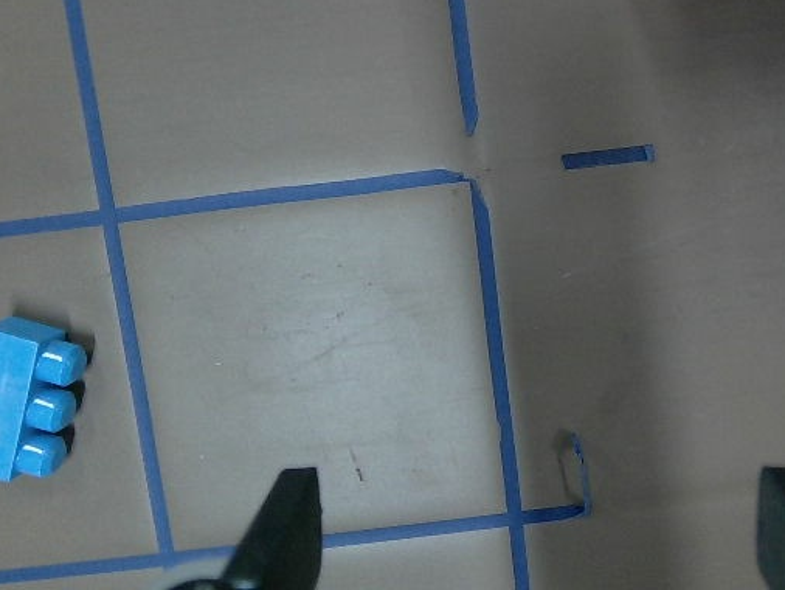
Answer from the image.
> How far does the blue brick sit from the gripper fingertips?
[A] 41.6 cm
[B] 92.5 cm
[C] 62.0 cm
[A]
